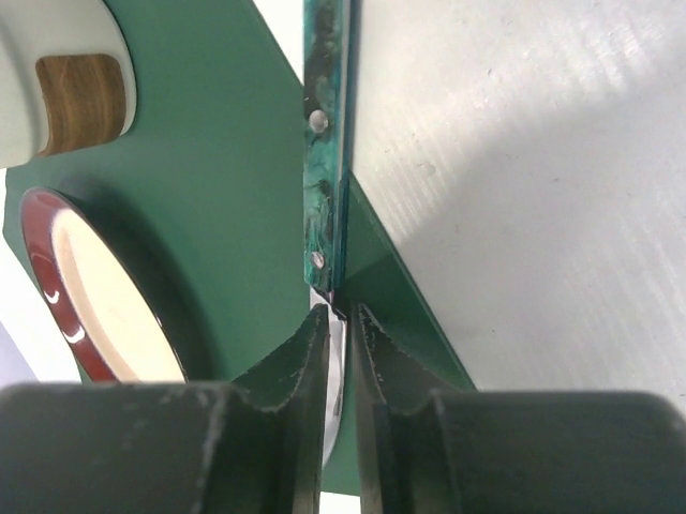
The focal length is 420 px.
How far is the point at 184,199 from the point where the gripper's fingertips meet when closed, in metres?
0.095

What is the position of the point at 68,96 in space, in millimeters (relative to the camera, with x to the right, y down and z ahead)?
(-105, -63, 157)

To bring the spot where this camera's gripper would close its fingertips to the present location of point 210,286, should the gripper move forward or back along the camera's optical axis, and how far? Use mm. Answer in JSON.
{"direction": "forward", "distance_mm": 59}

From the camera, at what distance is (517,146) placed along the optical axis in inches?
3.81

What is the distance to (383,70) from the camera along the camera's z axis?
0.109 meters

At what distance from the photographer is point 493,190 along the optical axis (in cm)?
10.5

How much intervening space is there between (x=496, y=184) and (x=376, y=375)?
5.6 cm

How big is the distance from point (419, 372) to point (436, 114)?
0.064 meters

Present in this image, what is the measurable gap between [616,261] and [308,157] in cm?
8.6

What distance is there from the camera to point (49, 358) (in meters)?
0.557

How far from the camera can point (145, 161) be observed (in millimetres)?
199

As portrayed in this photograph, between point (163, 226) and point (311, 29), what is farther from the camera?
point (163, 226)

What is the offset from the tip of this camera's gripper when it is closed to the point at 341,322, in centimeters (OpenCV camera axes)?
(0.0, 0.5, 0.7)

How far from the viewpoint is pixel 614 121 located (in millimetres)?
84

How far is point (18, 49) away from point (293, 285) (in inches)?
4.92

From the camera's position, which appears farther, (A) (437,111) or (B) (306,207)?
(B) (306,207)

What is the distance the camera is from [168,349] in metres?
0.247

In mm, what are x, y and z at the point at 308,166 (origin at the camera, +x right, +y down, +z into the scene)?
(-11, -30, 129)

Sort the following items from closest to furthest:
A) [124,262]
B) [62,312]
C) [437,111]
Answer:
[437,111]
[124,262]
[62,312]

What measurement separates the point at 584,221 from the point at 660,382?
4.3 centimetres

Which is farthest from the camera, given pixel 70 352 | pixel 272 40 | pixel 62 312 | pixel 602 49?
pixel 70 352

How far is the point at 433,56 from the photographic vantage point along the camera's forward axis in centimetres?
10.0

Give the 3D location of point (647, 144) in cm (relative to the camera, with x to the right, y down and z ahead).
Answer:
(6.0, -2.4, 8.2)

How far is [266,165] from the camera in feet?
0.492

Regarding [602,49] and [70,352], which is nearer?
[602,49]

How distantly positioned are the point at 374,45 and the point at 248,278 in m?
0.112

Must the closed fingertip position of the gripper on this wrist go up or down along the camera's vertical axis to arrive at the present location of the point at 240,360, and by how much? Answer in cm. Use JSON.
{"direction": "down", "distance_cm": 3.4}
